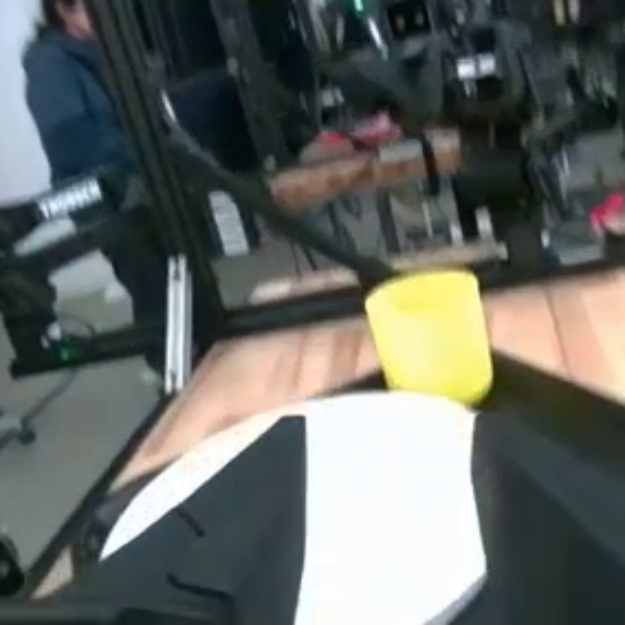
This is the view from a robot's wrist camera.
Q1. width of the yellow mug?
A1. It measures about 8.4 cm.

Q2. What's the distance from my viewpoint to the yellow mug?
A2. 52.1 cm or so.

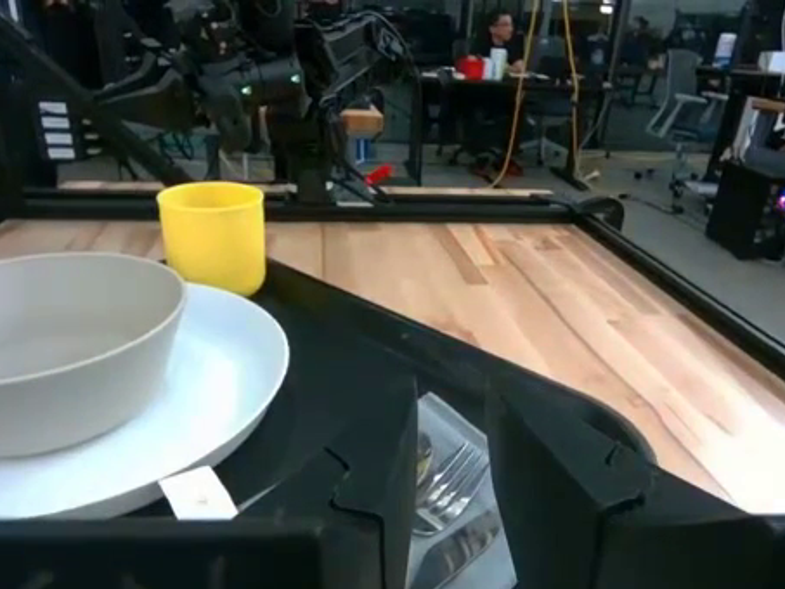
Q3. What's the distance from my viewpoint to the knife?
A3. 26.7 cm or so.

